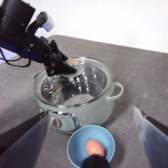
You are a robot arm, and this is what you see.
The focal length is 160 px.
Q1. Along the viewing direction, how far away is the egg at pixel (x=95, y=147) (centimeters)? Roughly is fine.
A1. about 41 cm

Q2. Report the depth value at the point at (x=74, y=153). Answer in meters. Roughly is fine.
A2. about 0.41 m

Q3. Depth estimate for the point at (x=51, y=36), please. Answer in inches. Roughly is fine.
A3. about 44 in

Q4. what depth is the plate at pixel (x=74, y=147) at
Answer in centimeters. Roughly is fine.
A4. about 42 cm

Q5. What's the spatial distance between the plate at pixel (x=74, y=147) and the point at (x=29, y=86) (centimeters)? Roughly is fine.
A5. about 38 cm

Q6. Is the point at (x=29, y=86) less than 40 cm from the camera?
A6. nope

